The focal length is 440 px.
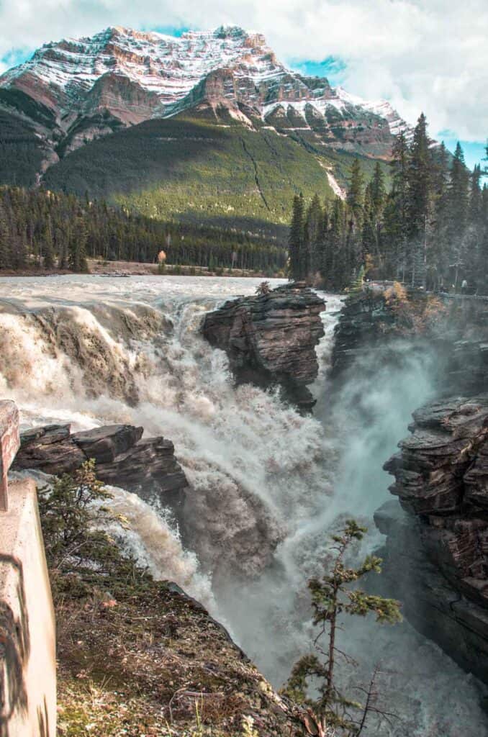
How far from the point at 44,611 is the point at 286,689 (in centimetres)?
490

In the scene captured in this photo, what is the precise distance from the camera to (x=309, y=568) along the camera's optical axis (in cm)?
1825

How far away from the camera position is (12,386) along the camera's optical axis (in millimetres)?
20719

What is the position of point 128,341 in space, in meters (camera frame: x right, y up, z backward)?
(-7.13, 1.67, -27.20)

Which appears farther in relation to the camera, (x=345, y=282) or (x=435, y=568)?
(x=345, y=282)

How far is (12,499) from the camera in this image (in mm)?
4062

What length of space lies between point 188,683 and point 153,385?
1980 centimetres

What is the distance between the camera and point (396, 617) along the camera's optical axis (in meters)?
7.59

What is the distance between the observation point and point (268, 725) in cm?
636

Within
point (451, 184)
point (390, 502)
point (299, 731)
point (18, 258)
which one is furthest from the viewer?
point (18, 258)

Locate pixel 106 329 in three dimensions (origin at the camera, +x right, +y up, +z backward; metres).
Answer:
(-8.23, 2.30, -26.31)

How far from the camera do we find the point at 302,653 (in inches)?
571

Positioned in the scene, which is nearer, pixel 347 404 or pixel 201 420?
pixel 201 420

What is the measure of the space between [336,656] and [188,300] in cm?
2715

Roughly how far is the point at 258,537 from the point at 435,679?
26.2ft

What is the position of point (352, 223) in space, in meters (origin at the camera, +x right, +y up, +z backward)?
(15.27, 20.45, -62.12)

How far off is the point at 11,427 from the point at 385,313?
36.4m

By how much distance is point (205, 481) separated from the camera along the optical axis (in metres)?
20.1

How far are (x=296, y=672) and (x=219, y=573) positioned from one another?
33.1 ft

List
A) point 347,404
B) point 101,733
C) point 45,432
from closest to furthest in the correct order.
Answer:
point 101,733
point 45,432
point 347,404

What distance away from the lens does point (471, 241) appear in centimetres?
4816

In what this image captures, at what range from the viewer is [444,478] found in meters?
16.0
